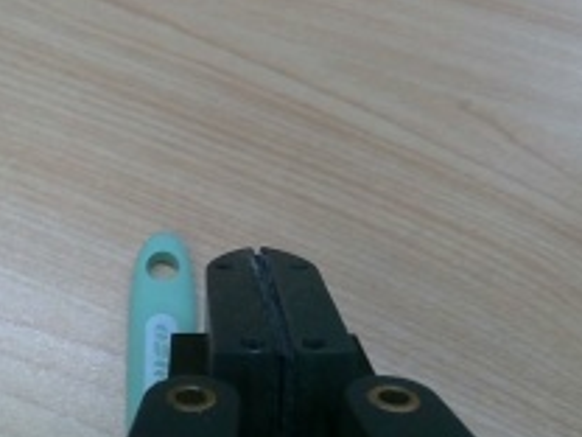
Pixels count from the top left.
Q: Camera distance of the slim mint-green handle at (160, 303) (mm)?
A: about 134mm
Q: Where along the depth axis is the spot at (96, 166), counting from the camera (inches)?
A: about 6.0in
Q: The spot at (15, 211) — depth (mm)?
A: about 144mm
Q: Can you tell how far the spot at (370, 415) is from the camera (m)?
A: about 0.069m
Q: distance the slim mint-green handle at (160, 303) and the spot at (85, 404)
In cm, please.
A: about 2.8cm
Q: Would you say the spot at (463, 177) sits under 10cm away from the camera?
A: nope
